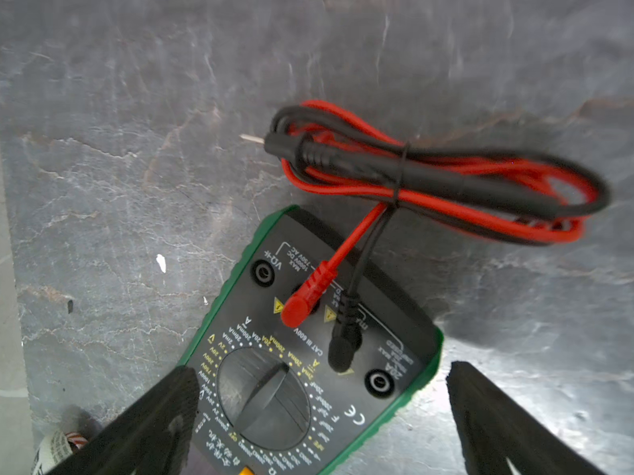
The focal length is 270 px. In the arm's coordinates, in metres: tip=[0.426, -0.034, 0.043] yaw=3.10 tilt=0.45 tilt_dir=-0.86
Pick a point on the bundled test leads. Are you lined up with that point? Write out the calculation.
Bundled test leads: at (437, 179)
Spot straight below the gripper: (326, 373)
Error right in the image ≈ 0.034 m
Error up in the image ≈ 0.066 m
Image right, in the arm's axes = (cos(yaw), sin(yaw)) = (cos(3.10), sin(3.10)) = (-0.999, 0.042)
Image up, in the arm's axes = (-sin(yaw), cos(yaw)) = (-0.042, -0.999)
Move = error right × image right + error up × image up = 0.034 × (-0.999, 0.042) + 0.066 × (-0.042, -0.999) = (-0.037, -0.065) m
Goal = tip + move = (0.426, -0.034) + (-0.037, -0.065) = (0.389, -0.099) m
Distance to move = √((-0.037)² + (-0.065)²) = 0.075 m
Lined up (within 0.02 m)? 0.075 ≥ 0.02, so no
